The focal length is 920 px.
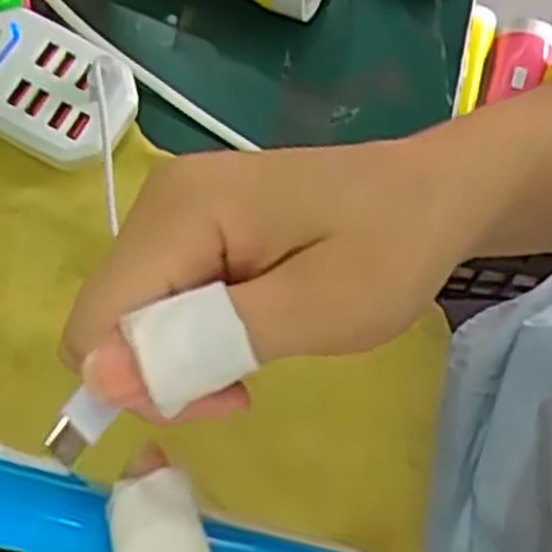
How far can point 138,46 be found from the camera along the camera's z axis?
1.317 ft

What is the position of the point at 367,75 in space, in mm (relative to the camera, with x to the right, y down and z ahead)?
(42, -92, 415)

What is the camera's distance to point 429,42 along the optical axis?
425 millimetres

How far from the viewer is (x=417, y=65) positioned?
41.9 centimetres

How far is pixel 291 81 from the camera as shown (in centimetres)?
41.5

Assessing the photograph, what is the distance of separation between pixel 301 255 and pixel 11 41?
225 mm

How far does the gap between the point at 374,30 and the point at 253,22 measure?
5.7 cm

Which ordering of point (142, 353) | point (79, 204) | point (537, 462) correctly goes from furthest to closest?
point (537, 462) → point (79, 204) → point (142, 353)

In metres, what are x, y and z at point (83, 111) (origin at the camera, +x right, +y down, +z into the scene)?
(-0.079, -0.067, 0.371)

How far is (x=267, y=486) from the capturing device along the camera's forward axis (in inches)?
13.47

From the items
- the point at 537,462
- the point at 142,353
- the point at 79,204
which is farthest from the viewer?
the point at 537,462

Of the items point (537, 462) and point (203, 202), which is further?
point (537, 462)

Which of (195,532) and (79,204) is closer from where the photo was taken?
(195,532)

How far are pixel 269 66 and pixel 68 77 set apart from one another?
0.094 m

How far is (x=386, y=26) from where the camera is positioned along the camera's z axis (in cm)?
42.4

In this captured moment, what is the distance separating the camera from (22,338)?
0.361m

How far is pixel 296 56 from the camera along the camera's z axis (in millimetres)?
417

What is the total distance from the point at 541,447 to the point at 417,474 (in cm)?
9.9

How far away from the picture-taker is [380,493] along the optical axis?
355 millimetres

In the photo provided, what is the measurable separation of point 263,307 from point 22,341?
0.189 metres

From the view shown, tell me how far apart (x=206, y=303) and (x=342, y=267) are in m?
0.031

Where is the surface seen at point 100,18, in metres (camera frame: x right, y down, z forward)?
(-0.078, -0.115, 0.403)

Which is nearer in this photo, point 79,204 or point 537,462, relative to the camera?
point 79,204
